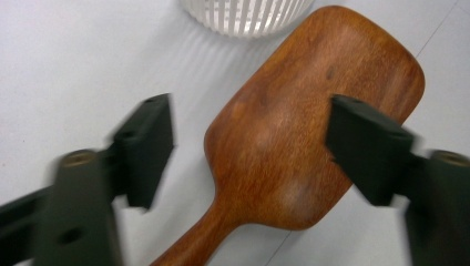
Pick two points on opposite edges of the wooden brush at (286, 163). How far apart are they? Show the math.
Real span ≈ 8.1 cm
Opposite edges: (221, 109), (335, 203)
Span in the image = √((335 - 221)² + (203 - 109)²) = 148 px
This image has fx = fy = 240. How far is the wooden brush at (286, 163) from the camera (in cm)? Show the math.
Depth = focal length × real span / span in the image = 240 × 8.1 / 148 = 13.1 cm
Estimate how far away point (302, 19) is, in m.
0.192
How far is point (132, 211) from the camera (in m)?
0.152
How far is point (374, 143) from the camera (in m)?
0.078
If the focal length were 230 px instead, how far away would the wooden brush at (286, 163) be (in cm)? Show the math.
Depth = focal length × real span / span in the image = 230 × 8.1 / 148 = 12.6 cm
